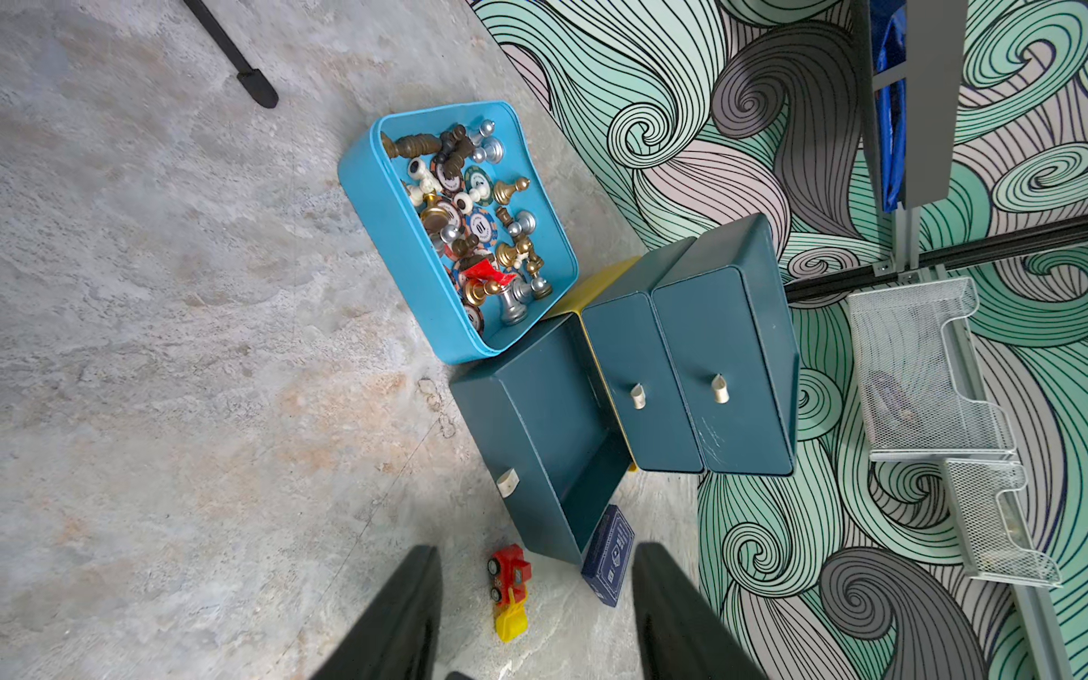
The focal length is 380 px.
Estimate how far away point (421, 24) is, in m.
0.387
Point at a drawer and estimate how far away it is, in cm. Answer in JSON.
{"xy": [530, 398], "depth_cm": 41.6}
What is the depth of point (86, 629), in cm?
17.5
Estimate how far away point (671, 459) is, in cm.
39.6
